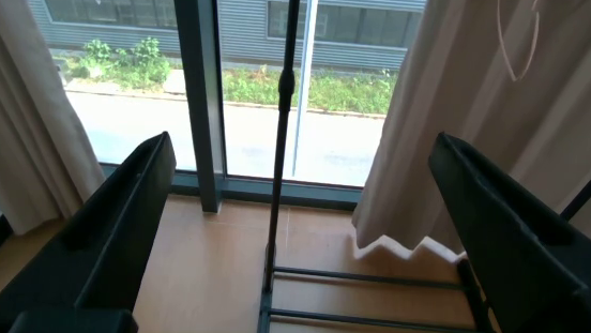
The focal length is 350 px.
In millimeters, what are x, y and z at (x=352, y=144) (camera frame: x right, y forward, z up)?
(220, 1372, 89)

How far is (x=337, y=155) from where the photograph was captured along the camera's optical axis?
1.421 m

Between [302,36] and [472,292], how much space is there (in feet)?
3.550

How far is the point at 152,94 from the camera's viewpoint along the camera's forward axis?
1226 mm

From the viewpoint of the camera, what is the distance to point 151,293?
117.3cm

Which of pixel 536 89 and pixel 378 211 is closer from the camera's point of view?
pixel 536 89

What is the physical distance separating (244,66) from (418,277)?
3.279 feet

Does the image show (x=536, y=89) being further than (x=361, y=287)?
No

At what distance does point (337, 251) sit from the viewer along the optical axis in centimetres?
138.2

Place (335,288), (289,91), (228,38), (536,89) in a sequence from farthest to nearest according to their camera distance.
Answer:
(335,288) → (228,38) → (536,89) → (289,91)

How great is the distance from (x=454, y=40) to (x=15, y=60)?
1.117m

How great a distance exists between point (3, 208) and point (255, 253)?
0.884 metres

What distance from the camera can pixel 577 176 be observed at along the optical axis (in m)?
1.118

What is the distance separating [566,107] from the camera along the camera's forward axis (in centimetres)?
96.2

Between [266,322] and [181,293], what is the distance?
1.007 feet

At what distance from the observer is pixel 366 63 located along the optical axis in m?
1.131

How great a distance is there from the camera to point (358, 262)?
1355mm

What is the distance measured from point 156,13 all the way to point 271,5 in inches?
13.57

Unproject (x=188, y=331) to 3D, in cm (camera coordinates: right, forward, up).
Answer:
(-33.9, 110.1, -52.4)

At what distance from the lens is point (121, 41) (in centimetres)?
108.1

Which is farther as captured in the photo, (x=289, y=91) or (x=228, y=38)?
(x=228, y=38)

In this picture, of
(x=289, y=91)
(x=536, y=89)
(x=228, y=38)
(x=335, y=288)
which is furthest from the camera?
(x=335, y=288)

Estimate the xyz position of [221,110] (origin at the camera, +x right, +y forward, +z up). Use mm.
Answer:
(-274, 1268, 205)
